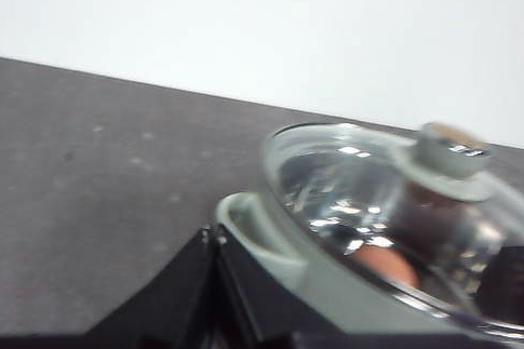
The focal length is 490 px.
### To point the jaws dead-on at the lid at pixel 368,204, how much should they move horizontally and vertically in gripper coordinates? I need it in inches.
It's 5.6 in to the right and 5.5 in down.

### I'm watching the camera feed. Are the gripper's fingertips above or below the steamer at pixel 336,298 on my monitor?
The gripper's fingertips appear above the steamer at pixel 336,298 in the image.

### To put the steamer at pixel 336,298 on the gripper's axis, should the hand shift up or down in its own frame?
Move the gripper down.

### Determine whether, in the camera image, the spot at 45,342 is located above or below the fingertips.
The spot at 45,342 appears below the fingertips in the camera image.

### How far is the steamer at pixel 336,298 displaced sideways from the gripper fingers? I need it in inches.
Estimate: 2.7 in to the right.

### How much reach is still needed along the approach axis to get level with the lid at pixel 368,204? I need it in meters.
0.286 m in the pointing direction.

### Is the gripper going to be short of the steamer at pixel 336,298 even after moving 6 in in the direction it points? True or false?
false

